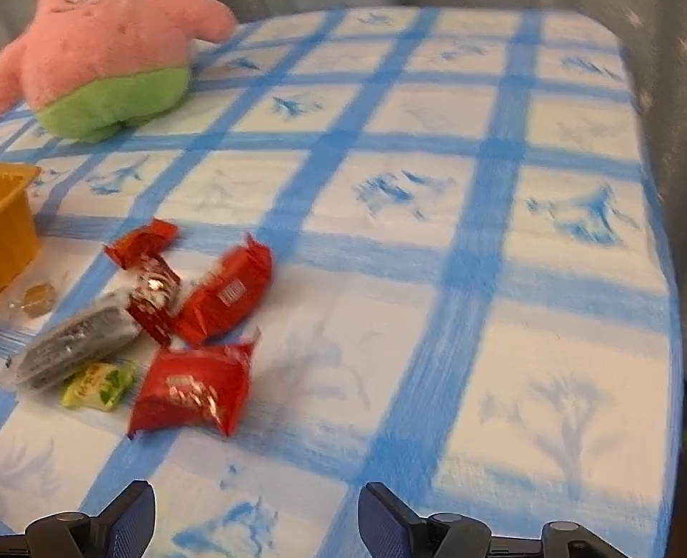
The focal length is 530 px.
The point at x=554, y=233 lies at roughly 27.4 centimeters from the camera.
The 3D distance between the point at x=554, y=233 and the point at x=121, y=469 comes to 25.1 centimeters.
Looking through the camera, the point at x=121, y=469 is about 22.1 centimeters away.
